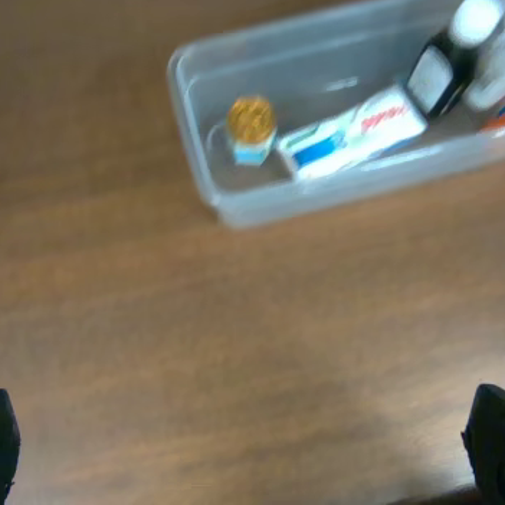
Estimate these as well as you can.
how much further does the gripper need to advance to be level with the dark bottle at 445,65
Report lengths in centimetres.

33.6 cm

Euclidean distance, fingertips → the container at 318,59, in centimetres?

36.7 cm

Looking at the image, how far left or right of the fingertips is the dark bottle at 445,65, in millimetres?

right 161 mm

